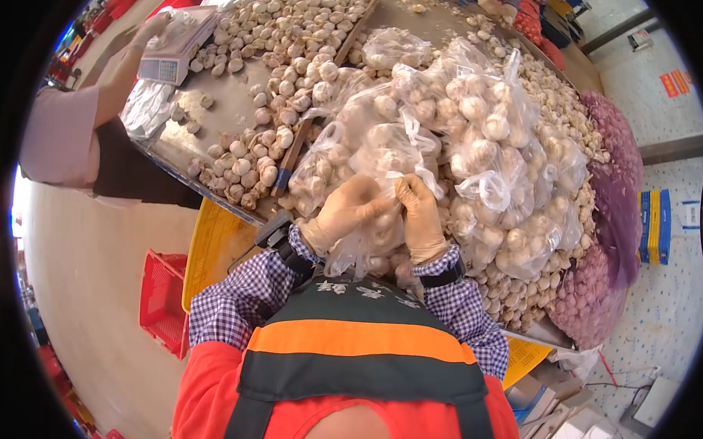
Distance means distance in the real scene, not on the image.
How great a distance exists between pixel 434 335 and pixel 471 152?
300 mm

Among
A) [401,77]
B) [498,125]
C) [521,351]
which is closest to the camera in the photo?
[498,125]

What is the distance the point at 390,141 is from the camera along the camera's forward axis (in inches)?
16.17

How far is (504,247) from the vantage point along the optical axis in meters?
0.392

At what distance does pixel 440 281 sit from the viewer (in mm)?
342

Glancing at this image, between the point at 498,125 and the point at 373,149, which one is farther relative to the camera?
the point at 373,149

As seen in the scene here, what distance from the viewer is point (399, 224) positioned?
39.6 centimetres

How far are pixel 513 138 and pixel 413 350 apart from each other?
38.8cm

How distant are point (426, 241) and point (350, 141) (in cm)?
30.2

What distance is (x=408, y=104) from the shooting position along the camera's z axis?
388 mm

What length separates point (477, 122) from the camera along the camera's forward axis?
359 mm

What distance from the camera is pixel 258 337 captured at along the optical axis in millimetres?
211

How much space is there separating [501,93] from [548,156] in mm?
191

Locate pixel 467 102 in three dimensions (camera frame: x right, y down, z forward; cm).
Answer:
(20.7, -21.6, 34.6)

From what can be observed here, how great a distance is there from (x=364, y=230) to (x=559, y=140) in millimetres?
480

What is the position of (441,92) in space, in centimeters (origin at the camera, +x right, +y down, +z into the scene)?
(17.9, -26.1, 39.8)

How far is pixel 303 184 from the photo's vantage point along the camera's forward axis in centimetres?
48.6

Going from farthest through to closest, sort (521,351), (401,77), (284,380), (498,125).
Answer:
1. (521,351)
2. (401,77)
3. (498,125)
4. (284,380)

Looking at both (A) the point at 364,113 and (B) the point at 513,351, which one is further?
(B) the point at 513,351

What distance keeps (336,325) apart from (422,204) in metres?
0.204

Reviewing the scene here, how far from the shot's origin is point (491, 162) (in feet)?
1.128

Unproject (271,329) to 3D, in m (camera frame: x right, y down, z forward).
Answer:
(-0.088, 0.117, 0.220)

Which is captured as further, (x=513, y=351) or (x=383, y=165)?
(x=513, y=351)
